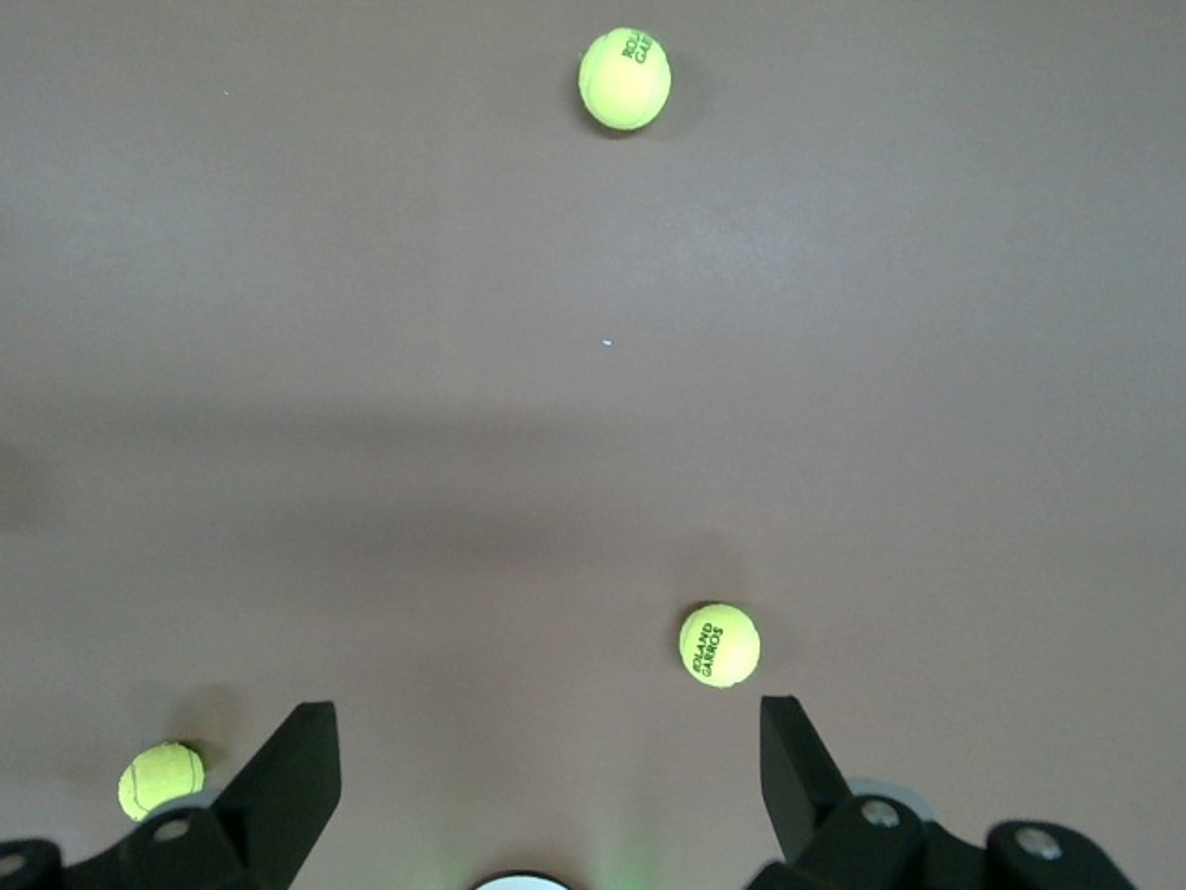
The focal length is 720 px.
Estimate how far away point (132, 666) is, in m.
0.66
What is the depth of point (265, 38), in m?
0.56
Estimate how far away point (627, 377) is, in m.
0.61
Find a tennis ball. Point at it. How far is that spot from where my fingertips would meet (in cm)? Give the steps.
Where the fingertips would meet: at (550, 709), depth ≈ 16.4 cm
Tennis ball: at (623, 82), depth ≈ 51.6 cm
Ahead = object depth - fingertip depth = 51.6 - 16.4 = 35.2 cm
Right of the fingertips ≈ 3.0 cm
Down from the fingertips ≈ -32.4 cm
Distance = √(ahead² + right² + down²) = √(35.2² + 3.0² + (-32.4)²) = 47.9 cm
